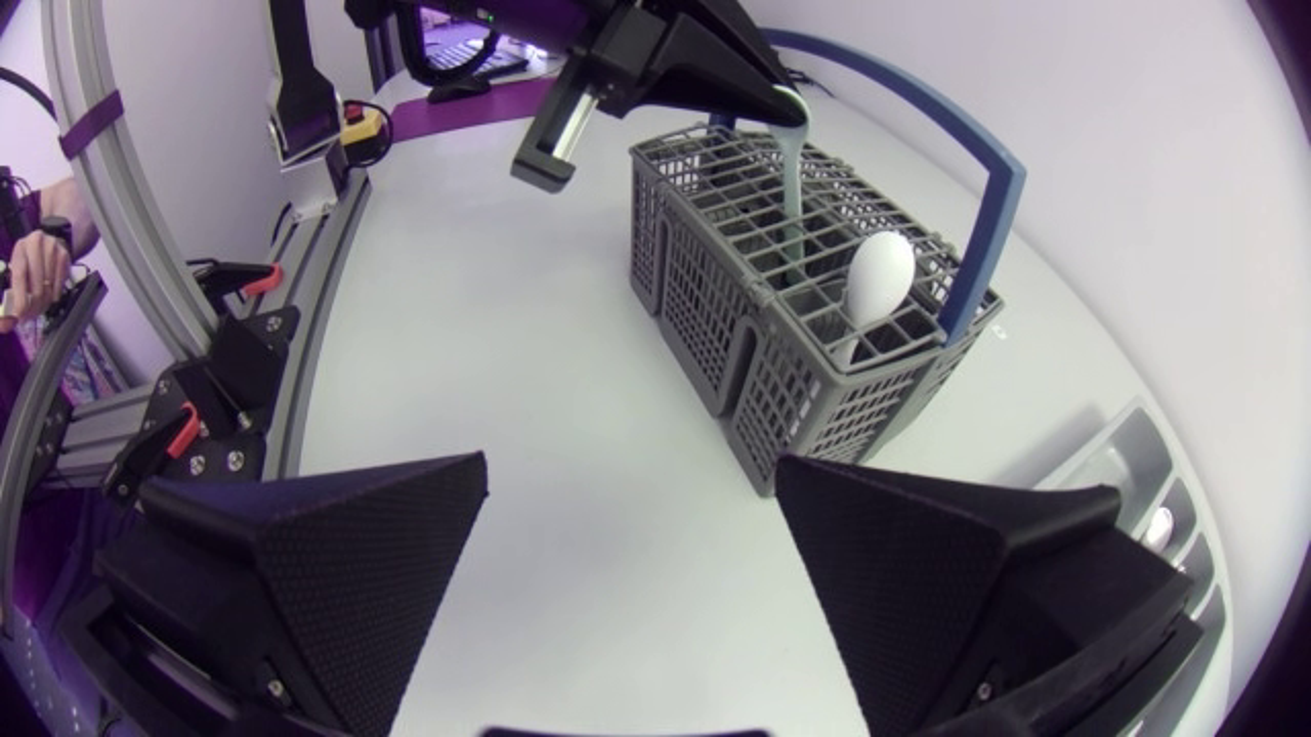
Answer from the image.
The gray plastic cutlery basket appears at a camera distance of 213 mm.
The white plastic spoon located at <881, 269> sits 171 mm from the camera.
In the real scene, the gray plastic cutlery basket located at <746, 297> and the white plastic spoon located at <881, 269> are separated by 65 mm, point to point.
